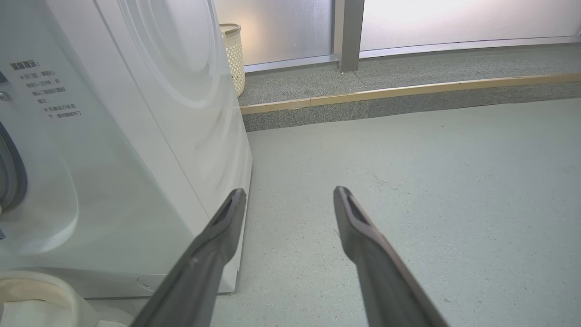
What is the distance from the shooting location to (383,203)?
63.8 cm

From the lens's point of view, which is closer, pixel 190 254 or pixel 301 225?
pixel 190 254

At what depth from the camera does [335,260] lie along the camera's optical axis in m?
0.525

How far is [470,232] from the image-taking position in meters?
0.544

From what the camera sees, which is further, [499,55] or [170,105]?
[499,55]

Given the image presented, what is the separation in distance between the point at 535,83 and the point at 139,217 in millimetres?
1483

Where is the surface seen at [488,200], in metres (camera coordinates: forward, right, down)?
(0.609, 0.564, 0.108)

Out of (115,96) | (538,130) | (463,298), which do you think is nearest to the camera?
(115,96)

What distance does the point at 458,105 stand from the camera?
38.28 inches

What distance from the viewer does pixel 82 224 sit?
10.94 inches

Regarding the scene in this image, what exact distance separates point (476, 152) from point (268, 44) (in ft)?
3.190

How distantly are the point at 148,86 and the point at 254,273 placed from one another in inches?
17.43

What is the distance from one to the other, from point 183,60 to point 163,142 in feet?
0.462

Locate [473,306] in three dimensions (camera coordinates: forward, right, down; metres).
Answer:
(0.423, 0.367, 0.284)

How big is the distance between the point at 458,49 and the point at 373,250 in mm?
1442

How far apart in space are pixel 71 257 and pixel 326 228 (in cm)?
50.9

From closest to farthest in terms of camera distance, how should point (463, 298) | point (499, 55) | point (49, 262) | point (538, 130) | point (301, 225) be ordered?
point (49, 262), point (463, 298), point (301, 225), point (538, 130), point (499, 55)

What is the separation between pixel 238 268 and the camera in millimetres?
514

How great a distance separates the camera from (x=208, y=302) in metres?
0.068

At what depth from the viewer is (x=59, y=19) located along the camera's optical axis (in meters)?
0.144

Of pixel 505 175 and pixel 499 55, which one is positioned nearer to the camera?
pixel 505 175

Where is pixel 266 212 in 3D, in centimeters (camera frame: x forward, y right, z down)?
(65.0, -6.3, 14.5)

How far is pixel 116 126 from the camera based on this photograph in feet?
0.643
